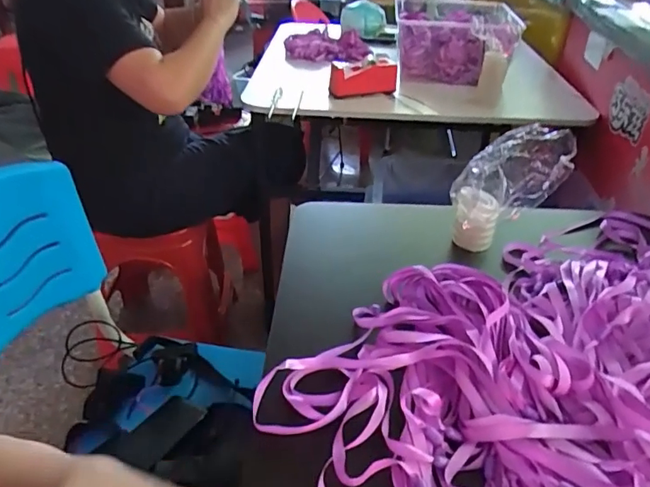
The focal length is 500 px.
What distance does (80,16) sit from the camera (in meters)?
1.039

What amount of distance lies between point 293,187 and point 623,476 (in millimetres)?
1091

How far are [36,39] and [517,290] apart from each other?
1.167 metres

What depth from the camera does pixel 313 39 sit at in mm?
1504

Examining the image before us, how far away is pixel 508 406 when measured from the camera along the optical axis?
387 mm

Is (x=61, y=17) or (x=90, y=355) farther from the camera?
(x=61, y=17)

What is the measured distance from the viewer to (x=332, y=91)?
1239 mm

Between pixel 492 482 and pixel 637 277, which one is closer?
pixel 492 482

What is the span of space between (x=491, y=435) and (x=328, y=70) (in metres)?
1.260

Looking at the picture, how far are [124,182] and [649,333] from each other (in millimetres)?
1254

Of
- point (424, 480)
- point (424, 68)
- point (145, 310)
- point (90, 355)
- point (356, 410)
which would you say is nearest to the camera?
point (424, 480)

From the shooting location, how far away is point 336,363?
44.3 centimetres

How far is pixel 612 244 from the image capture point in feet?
2.056

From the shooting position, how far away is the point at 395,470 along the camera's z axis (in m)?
0.357

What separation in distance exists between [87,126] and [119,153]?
9.4 centimetres

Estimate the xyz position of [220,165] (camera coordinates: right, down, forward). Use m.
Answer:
(-0.263, -0.197, 1.272)

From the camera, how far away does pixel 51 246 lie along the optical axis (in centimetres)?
76.6

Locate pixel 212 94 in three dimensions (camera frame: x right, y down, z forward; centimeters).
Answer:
(-27.7, -37.1, 124.5)

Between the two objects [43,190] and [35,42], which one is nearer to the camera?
[43,190]

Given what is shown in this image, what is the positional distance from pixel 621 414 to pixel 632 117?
2.825 feet

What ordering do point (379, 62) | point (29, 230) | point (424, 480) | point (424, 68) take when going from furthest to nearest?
1. point (424, 68)
2. point (379, 62)
3. point (29, 230)
4. point (424, 480)

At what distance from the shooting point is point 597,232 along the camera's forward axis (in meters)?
0.646

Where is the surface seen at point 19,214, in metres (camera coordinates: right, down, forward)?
(-0.420, -0.040, 0.708)
